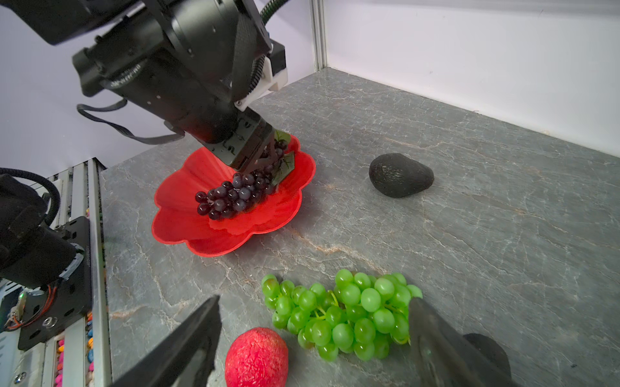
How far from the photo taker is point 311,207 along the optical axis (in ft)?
1.159

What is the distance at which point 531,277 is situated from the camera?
0.799 feet

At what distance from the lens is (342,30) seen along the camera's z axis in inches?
26.51

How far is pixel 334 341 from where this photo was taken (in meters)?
0.195

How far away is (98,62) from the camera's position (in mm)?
151

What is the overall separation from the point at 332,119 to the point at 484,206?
1.129 ft

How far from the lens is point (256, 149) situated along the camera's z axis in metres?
0.256

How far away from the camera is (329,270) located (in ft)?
0.916

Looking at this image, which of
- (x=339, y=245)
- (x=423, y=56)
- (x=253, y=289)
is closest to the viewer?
(x=253, y=289)

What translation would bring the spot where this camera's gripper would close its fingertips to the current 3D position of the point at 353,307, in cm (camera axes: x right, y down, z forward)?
(3.9, 5.2, 10.7)

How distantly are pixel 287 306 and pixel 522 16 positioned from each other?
576 mm

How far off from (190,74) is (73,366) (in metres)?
0.328

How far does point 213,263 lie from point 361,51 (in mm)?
671

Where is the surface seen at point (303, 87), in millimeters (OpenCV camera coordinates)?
(-24, -295, 678)

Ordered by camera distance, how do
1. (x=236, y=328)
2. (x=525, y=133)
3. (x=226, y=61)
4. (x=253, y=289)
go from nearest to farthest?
(x=226, y=61) < (x=236, y=328) < (x=253, y=289) < (x=525, y=133)

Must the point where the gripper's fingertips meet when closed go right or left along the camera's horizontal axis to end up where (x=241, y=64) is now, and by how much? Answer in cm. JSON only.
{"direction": "left", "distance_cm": 5.3}

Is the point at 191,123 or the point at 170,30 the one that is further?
the point at 191,123

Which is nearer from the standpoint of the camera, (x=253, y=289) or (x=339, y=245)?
(x=253, y=289)

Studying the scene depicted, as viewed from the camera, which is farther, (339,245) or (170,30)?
(339,245)

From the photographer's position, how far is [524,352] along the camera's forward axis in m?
0.203

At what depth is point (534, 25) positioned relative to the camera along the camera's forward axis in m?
0.369

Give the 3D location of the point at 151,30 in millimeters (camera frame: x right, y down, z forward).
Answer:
(-105, -98, 143)

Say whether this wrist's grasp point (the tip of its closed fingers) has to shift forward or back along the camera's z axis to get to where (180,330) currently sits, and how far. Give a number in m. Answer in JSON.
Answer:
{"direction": "back", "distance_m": 0.022}

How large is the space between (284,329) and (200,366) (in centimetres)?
17.8

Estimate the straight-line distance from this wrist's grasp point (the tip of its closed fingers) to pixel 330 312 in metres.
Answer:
0.128

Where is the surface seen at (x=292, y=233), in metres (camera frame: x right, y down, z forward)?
(-0.027, 0.062, 0.324)

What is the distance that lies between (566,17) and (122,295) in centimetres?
76.6
